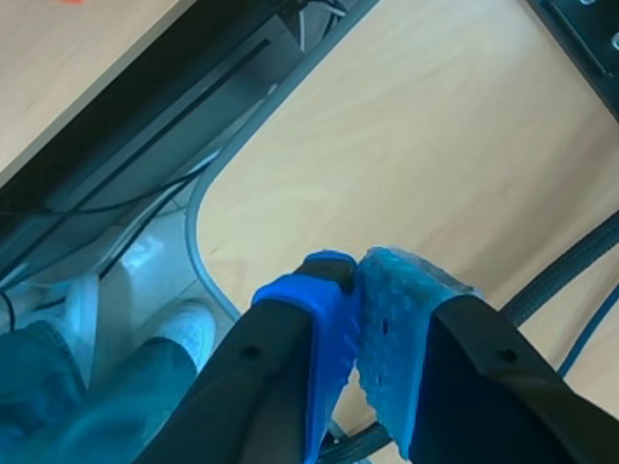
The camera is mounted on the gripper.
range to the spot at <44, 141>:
42.8 cm
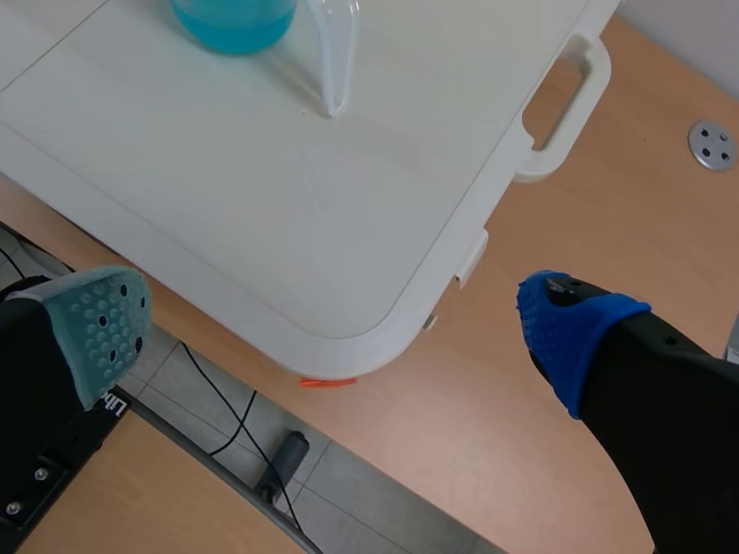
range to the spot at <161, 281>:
25.0 cm
